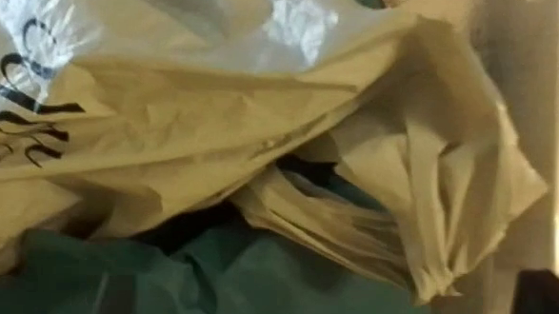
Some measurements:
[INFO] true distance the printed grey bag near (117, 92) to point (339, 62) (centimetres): 8.5
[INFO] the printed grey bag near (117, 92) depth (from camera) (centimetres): 26.6
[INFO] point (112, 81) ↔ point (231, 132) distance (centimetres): 4.9
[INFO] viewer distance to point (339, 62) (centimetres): 24.5
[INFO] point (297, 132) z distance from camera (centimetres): 27.3
